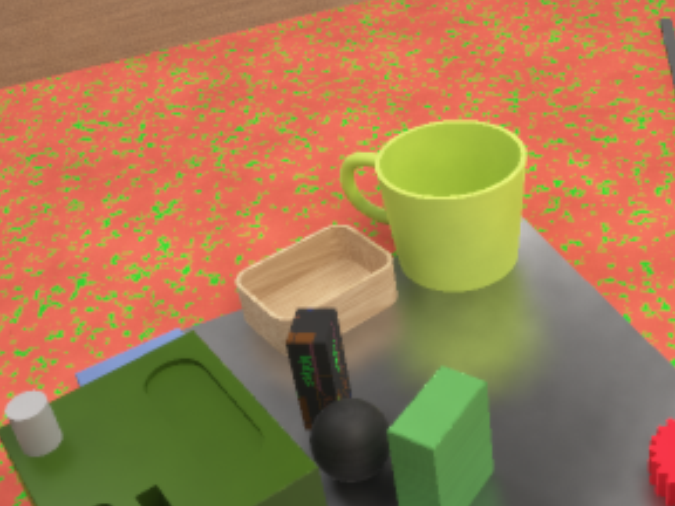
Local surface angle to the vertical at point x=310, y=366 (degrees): 0
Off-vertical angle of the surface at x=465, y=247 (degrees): 6
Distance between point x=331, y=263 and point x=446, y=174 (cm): 10
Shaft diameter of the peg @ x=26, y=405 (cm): 2
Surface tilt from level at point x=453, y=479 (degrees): 90
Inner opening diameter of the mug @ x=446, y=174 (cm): 9
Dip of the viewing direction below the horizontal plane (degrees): 36
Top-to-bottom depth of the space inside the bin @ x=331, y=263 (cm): 3
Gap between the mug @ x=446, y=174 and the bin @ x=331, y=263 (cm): 1
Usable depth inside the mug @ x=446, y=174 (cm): 7
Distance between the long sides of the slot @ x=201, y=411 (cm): 3
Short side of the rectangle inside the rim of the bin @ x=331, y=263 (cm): 6
